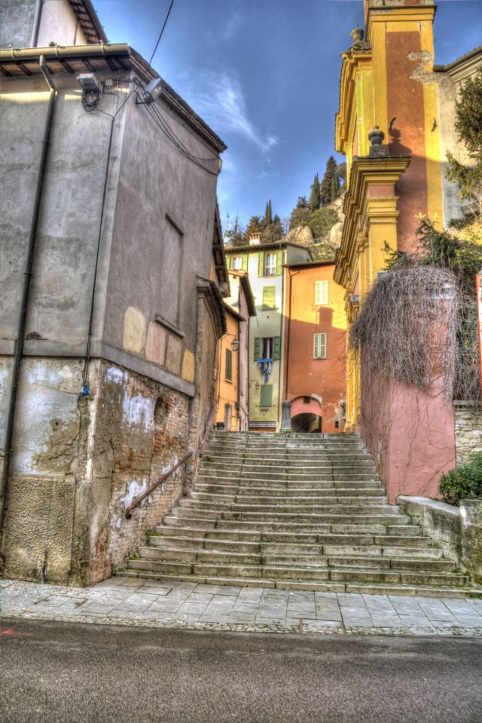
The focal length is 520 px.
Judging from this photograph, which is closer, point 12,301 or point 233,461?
point 12,301

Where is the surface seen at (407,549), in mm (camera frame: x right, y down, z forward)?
(2492, 2815, 7738)

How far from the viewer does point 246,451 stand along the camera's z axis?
11.7 meters

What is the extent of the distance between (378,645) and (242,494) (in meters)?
5.23

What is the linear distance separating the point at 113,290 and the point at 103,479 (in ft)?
8.65

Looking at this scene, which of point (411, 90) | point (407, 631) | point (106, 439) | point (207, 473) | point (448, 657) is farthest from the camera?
point (411, 90)

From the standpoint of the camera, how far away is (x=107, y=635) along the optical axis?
4.79 m

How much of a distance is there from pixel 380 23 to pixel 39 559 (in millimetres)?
17387

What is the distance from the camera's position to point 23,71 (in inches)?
313

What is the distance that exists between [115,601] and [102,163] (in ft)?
19.6

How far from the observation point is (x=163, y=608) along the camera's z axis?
5875mm

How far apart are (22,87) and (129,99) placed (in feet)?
5.56

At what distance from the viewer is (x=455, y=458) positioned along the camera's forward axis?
346 inches

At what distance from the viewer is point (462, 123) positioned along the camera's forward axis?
12.5 metres

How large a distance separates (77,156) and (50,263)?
1.71 metres

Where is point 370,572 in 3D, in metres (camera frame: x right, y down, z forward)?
(1.79, 2.92, 7.14)

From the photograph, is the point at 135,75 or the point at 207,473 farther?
the point at 207,473

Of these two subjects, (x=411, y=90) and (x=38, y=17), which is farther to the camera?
(x=411, y=90)

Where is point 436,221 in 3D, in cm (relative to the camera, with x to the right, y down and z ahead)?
(517, -371, 1364)

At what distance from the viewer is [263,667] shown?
13.4 ft

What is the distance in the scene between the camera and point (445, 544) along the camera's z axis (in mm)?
7570

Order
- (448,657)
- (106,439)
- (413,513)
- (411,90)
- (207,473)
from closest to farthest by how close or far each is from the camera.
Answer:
1. (448,657)
2. (106,439)
3. (413,513)
4. (207,473)
5. (411,90)

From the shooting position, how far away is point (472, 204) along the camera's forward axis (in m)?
14.2
